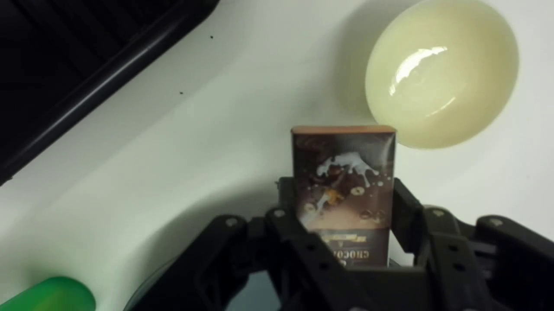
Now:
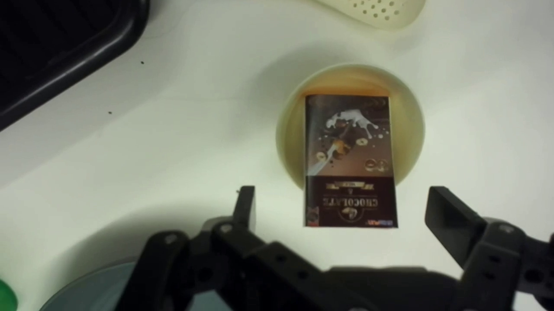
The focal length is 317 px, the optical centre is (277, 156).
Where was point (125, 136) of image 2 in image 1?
[197, 115]
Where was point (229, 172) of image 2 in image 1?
hidden
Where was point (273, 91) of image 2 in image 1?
[344, 50]
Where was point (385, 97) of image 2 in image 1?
moved
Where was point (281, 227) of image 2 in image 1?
hidden
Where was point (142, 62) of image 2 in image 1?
[211, 36]
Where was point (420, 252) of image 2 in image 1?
[505, 205]
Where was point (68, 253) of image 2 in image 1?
[144, 245]
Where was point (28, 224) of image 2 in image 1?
[103, 219]
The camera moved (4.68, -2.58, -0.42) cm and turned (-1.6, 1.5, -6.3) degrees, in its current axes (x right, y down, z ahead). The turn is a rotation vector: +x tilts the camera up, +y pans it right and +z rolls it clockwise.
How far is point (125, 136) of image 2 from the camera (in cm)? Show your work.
In image 1: (197, 115)
Lens distortion: small
Corrected for the turn = (197, 115) rotated by (1.6, -1.5, 6.3) degrees = (193, 97)
Shift in x = 193 - 125 = 68 px
Pixels from centre = 193 - 277 = -84 px
Depth = (focal length * move right - pixels from centre * move ahead) / shift = (317 * 4.68 - (-84) * (-0.42)) / 68 = (1483.56 - 35.28) / 68 = 1448.28 / 68 = 21.3 cm
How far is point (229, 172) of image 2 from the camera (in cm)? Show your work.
In image 1: hidden, so can't triangulate
Estimated depth ~ 22.1 cm
